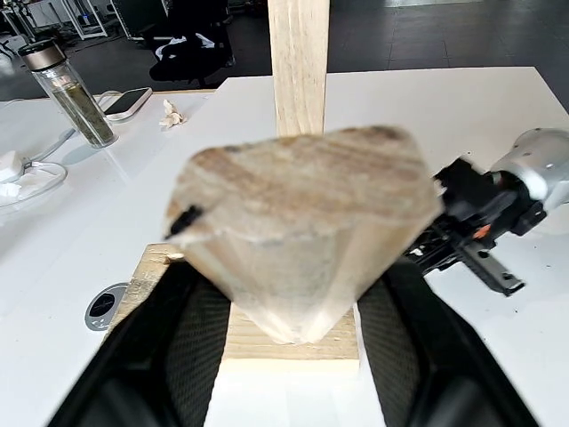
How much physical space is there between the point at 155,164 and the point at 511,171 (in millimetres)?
457

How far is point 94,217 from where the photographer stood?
36.9 cm

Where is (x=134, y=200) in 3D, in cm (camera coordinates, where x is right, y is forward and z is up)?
(-22.2, 38.5, 4.5)

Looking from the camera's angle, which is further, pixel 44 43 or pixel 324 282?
pixel 44 43

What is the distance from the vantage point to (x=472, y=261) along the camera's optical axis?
0.20 meters

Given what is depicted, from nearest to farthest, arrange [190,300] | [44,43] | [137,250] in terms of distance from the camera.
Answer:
1. [190,300]
2. [137,250]
3. [44,43]

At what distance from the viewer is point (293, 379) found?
0.21 metres

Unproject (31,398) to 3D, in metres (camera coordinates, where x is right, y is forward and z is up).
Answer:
(-0.226, 0.229, -0.145)

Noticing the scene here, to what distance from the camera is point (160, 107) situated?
565 mm

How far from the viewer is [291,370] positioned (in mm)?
206

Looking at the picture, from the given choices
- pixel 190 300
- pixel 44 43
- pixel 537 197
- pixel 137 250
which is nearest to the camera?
pixel 190 300

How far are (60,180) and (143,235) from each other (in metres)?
0.23

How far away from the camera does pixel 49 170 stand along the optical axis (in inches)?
17.94

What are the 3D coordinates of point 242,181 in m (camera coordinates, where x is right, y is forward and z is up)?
(-0.011, 0.062, 0.012)

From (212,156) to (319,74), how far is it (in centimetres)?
9.5

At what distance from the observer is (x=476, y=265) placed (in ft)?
0.66

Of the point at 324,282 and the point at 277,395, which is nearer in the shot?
the point at 324,282

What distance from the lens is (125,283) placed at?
29.2 cm

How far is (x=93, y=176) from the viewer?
1.414ft

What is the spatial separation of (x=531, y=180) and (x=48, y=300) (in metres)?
0.47

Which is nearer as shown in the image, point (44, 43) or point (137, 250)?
point (137, 250)

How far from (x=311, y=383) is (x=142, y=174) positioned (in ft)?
1.27

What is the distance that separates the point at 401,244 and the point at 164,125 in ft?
1.85
